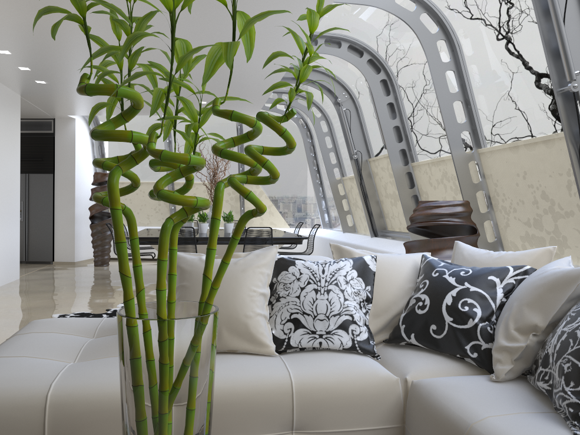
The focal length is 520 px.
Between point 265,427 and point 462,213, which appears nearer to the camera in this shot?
point 265,427

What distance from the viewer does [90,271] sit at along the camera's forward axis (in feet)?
30.8

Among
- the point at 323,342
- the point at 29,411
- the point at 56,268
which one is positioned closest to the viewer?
the point at 29,411

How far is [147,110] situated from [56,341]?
746cm

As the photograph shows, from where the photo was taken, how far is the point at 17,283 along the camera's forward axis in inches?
307

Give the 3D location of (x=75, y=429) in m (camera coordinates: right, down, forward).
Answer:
(-0.78, 0.78, 1.91)

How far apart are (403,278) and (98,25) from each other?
4.00 metres

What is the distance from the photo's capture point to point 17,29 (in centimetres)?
518

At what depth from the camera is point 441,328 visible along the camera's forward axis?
93.2 inches

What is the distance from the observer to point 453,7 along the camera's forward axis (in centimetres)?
465

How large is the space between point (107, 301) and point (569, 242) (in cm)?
503

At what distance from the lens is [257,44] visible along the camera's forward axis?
5.56m

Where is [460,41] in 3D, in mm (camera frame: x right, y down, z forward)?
(1583, -1632, 4828)

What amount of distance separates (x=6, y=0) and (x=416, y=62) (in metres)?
4.02

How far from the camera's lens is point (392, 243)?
701 centimetres

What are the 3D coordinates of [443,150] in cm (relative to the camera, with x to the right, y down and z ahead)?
(169, -73, 574)

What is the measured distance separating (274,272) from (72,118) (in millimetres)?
9067

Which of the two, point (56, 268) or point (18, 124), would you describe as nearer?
point (18, 124)

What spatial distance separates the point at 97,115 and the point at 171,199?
9862mm

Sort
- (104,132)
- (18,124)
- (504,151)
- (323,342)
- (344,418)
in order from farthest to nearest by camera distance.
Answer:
(18,124), (504,151), (323,342), (344,418), (104,132)

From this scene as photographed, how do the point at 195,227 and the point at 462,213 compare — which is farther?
the point at 195,227

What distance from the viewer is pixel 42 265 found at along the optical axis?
404 inches

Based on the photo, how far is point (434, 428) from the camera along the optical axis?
1877 mm
